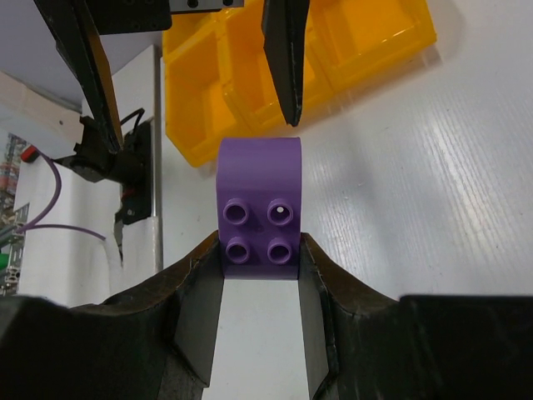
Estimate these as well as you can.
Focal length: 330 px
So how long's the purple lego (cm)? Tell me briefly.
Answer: At its longest, the purple lego measures roughly 5.6 cm.
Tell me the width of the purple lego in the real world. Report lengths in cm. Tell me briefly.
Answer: The real width of the purple lego is roughly 3.1 cm.
